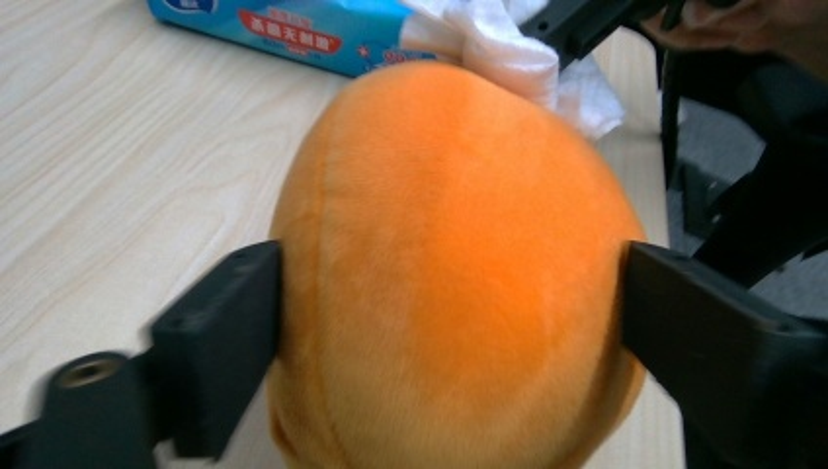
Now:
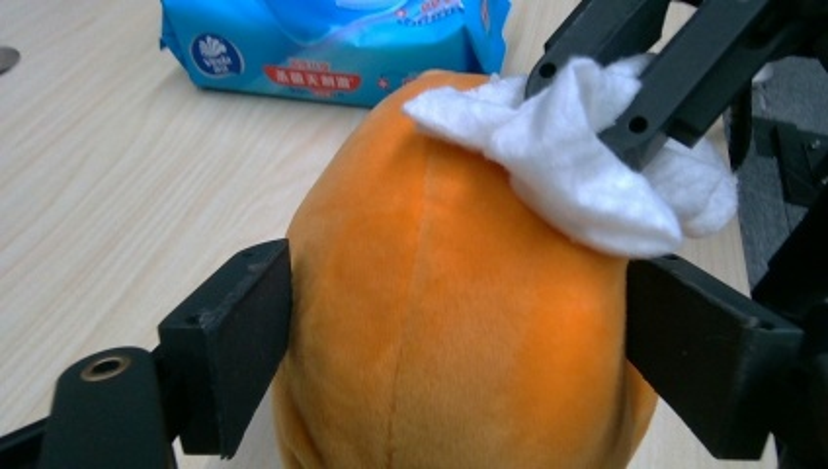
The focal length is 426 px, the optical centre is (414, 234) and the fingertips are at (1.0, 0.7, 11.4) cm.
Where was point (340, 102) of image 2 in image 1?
[315, 64]
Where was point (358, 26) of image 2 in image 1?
out of view
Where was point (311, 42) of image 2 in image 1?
out of view
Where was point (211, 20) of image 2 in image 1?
out of view
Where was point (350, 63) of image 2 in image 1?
[333, 23]
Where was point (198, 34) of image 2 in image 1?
out of view
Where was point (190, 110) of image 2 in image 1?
[147, 42]
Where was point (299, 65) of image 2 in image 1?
[279, 16]
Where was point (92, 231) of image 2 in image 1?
[18, 153]
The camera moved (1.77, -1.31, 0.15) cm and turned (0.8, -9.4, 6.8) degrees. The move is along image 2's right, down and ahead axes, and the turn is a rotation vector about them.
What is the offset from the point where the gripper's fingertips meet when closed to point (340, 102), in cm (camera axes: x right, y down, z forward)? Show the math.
In image 1: (315, 64)
Lens distortion: small
Corrected for the turn = (315, 64) rotated by (-0.8, 9.4, -6.8) degrees = (368, 84)
Disparity in x = 368 − 340 = 28 px
Pixels from centre = 368 − 414 = -46 px
Depth = (focal length × move right − pixels from centre × move ahead) ÷ disparity = (426 × 1.77 − (-46) × 0.15) ÷ 28 = (754.02 − (-6.9)) ÷ 28 = 760.92 ÷ 28 = 27.2 cm
Right of the camera = (x − centre x) × depth ÷ focal length = (340 − 414) × 27.2 ÷ 426 = -4.7 cm
Down from the camera = (y − centre y) × depth ÷ focal length = (102 − 234) × 27.2 ÷ 426 = -8.4 cm
Offset = (right, down, depth) − fingertips = (-4.7, -8.4, 27.2) − (1.0, 0.7, 11.4) = (-5.7, -9.1, 15.8) cm
Between the fingers? no
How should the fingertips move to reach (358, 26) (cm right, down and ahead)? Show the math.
In image 1: out of view, so can't triangulate
Depth by eye ≈ 23.8 cm
Right of the camera = (x − centre x) × depth ÷ focal length = (358 − 414) × 23.8 ÷ 426 = -3.1 cm
Down from the camera = (y − centre y) × depth ÷ focal length = (26 − 234) × 23.8 ÷ 426 = -11.6 cm
Offset = (right, down, depth) − fingertips = (-3.1, -11.6, 23.8) − (1.0, 0.7, 11.4) = (-4.1, -12.3, 12.4) cm
Between the fingers? no
